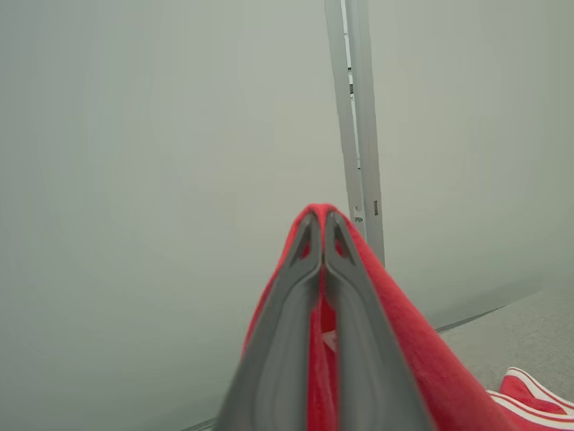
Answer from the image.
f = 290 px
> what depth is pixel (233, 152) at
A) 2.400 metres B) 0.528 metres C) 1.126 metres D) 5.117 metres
B
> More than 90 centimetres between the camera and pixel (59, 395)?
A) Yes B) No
B
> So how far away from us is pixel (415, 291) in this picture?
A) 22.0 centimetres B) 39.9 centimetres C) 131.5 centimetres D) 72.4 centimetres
D
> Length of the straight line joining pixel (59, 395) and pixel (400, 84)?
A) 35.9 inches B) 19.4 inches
A
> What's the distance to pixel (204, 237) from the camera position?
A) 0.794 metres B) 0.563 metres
B
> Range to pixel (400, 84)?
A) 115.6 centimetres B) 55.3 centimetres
B
